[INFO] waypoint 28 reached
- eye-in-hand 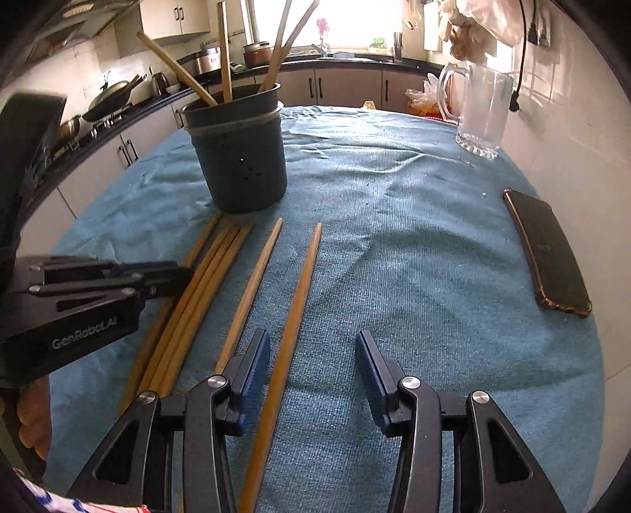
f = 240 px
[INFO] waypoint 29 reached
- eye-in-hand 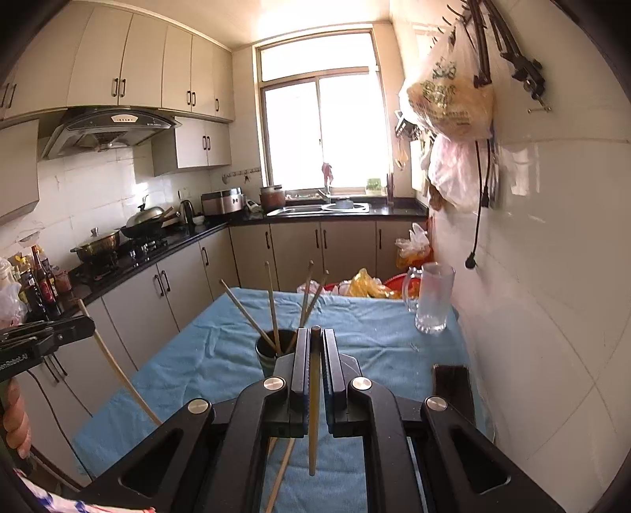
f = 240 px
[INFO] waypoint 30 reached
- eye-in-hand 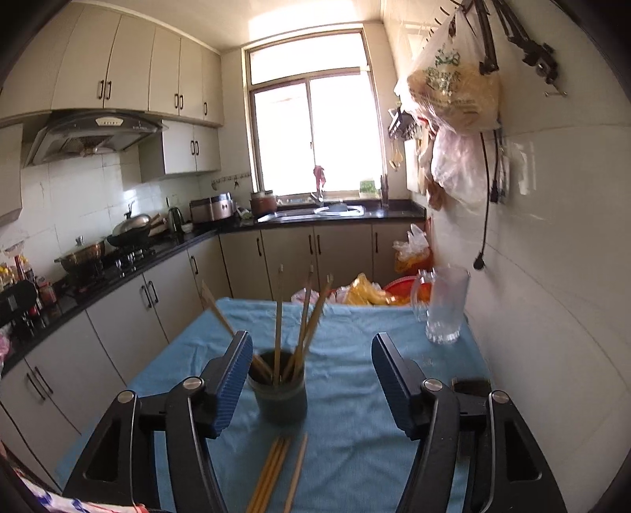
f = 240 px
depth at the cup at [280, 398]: 28.3 centimeters
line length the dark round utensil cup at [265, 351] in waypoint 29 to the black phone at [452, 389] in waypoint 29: 34.4 centimeters
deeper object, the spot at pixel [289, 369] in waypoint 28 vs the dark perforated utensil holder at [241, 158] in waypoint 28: the dark perforated utensil holder at [241, 158] in waypoint 28
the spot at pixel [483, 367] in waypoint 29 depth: 51.7 centimeters
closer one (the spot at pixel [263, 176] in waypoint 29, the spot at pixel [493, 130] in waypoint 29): the spot at pixel [493, 130] in waypoint 29
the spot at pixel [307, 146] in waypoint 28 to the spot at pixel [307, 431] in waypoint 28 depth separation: 18.6 centimeters
